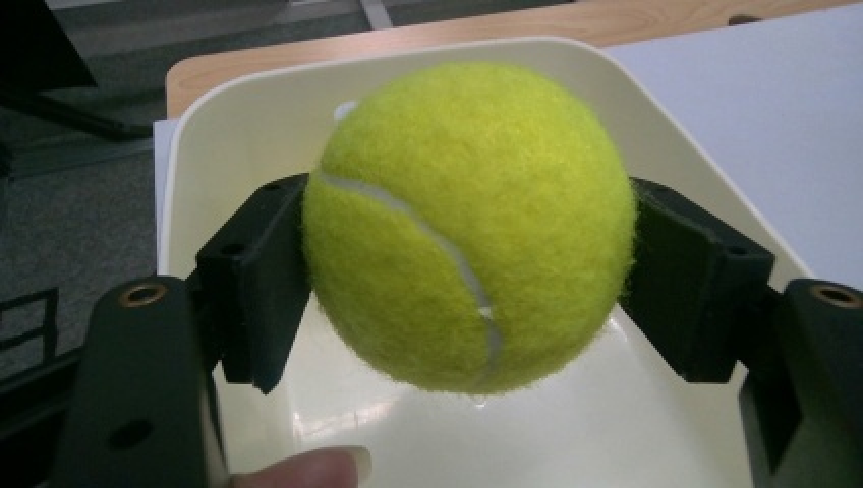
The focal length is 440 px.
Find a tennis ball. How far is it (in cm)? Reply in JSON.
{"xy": [469, 204], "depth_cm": 7.4}
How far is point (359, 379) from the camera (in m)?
0.21
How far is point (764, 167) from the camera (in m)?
0.31
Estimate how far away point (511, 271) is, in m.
0.08
